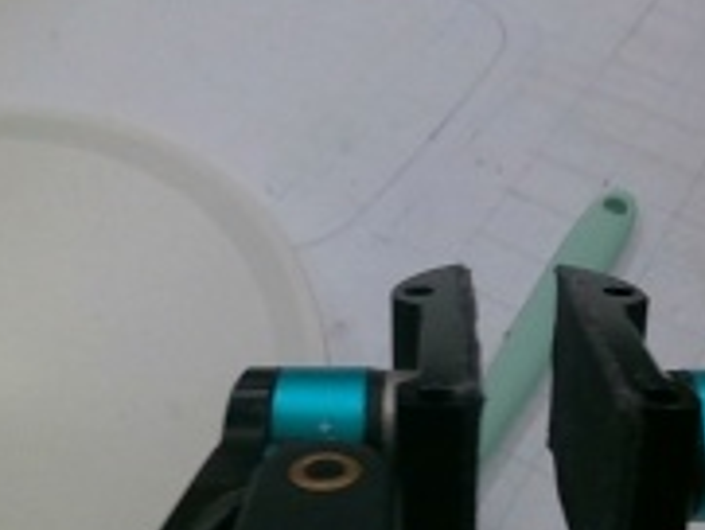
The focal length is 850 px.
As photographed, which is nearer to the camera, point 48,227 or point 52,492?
point 52,492

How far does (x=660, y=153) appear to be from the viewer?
0.265 metres

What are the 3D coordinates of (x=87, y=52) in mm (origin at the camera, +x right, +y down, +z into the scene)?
(-91, -73, 304)

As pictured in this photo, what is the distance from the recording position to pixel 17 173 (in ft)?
0.823

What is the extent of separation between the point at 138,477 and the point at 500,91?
17.4cm

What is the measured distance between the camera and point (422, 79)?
0.954 feet

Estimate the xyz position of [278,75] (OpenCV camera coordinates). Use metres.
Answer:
(-0.024, -0.064, 0.293)

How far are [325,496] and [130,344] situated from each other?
0.156m

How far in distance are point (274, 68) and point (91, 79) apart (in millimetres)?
61

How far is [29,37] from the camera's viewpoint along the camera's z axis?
1.015 ft

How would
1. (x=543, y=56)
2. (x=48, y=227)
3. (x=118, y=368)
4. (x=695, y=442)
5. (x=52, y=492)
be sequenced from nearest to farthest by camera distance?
(x=695, y=442)
(x=52, y=492)
(x=118, y=368)
(x=48, y=227)
(x=543, y=56)

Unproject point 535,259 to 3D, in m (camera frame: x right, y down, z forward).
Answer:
(0.053, -0.002, 0.239)

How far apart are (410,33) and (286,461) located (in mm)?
261

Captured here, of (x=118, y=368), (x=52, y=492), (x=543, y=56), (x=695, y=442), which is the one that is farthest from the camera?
(x=543, y=56)

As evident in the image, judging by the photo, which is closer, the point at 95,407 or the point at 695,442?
the point at 695,442

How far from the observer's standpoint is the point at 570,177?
0.259 metres

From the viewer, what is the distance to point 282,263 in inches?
8.96

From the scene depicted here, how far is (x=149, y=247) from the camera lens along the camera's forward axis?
23.2 cm

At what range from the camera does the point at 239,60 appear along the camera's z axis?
0.299 meters

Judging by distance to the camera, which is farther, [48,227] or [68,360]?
[48,227]

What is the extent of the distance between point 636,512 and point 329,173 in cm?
19.9

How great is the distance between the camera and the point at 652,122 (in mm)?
276
